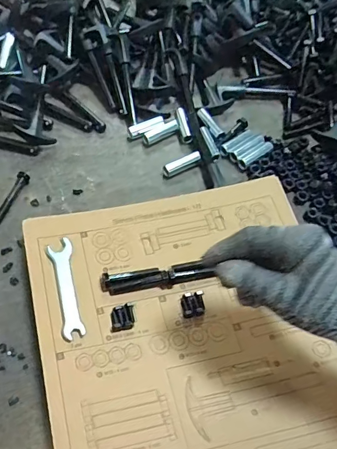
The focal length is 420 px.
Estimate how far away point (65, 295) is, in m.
0.426
